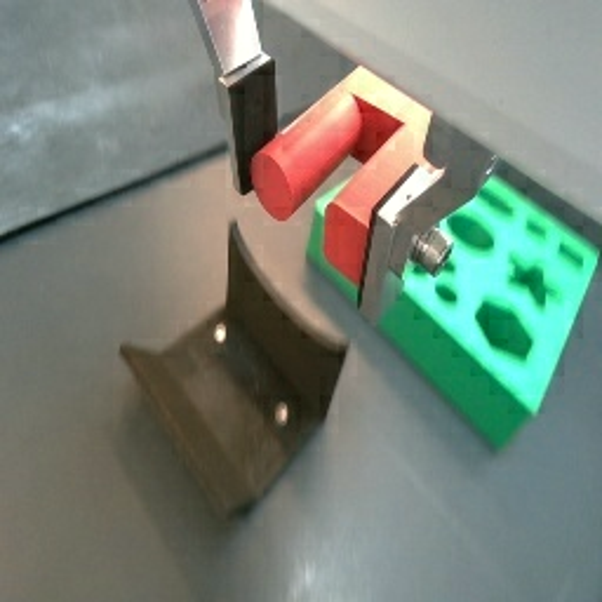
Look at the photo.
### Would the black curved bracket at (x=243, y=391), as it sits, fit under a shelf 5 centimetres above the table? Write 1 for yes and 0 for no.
0

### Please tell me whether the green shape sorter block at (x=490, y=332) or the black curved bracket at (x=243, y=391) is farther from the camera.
green shape sorter block

